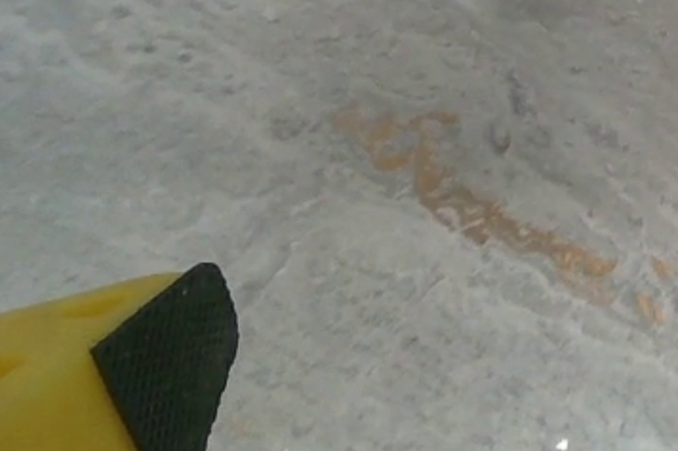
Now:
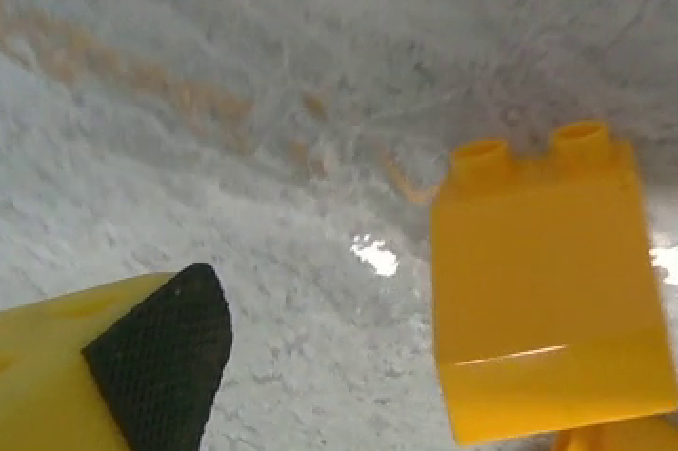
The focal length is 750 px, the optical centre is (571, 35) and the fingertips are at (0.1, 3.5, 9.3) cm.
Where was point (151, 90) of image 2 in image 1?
[541, 251]
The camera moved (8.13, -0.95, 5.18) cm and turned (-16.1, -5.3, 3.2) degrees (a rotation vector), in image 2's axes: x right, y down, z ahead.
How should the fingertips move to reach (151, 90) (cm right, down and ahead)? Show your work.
Same point in image 1: (541, 251)
Lens distortion: small
Without the rotation = (541, 251) rotated by (16.1, 5.3, -3.2) degrees = (617, 34)
Parallax in x = 617 - 151 = 466 px
Pixels from centre = 617 - 571 = 46 px
Depth = (focal length * move right - pixels from centre * move ahead) / parallax = (750 * 8.13 - 46 * 5.18) / 466 = (6097.5 - 238.28) / 466 = 5859.22 / 466 = 12.6 cm
Right of the camera = (x - centre x) * depth / focal length = (151 - 571) * 12.6 / 750 = -7.1 cm
Down from the camera = (y - centre y) * depth / focal length = (90 - 35) * 12.6 / 750 = 0.9 cm
From the fingertips = (right, down, depth) - fingertips = (-7.1, 0.9, 12.6) - (0.1, 3.5, 9.3) = (-7.2, -2.6, 3.3) cm
Between the fingers? no
